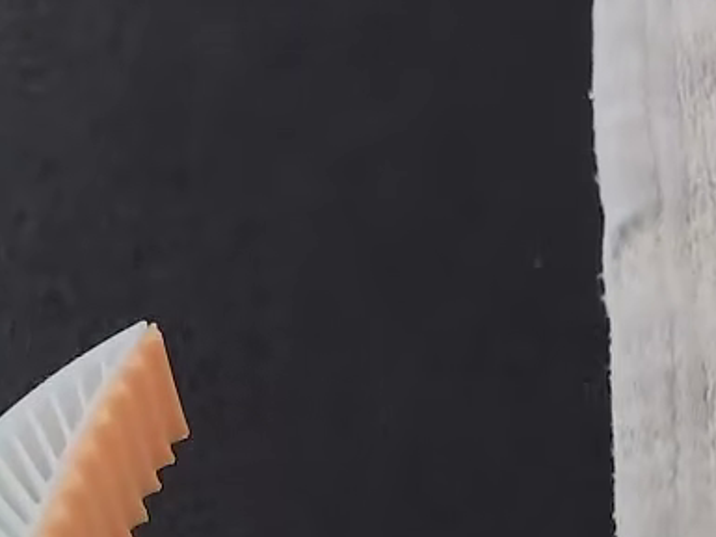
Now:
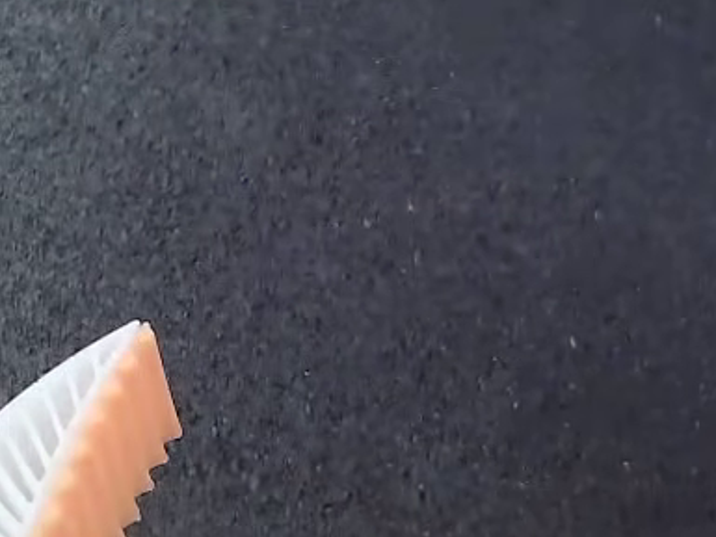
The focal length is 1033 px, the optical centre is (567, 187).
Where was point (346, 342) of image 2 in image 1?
[321, 260]
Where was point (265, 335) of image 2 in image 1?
[245, 255]
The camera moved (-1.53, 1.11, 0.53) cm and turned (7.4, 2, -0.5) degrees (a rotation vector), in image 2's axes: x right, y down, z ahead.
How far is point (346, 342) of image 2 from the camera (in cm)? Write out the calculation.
Same point in image 1: (321, 260)
Lens distortion: small
Corrected for the turn = (321, 260) rotated by (-7.4, -2, 0.5) degrees = (277, 395)
Disparity in x = 277 - 346 = -69 px
Pixels from centre = 277 - 567 = -290 px
Depth = (focal length × move right - pixels from centre × move ahead) / disparity = (1033 × (-1.53) - (-290) × 0.53) / (-69) = (-1580.49 - (-153.7)) / (-69) = -1426.79 / (-69) = 20.7 cm
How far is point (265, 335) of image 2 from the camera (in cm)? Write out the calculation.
Same point in image 1: (245, 255)
Lens distortion: too large to triangulate
Depth by eye ≈ 20.6 cm
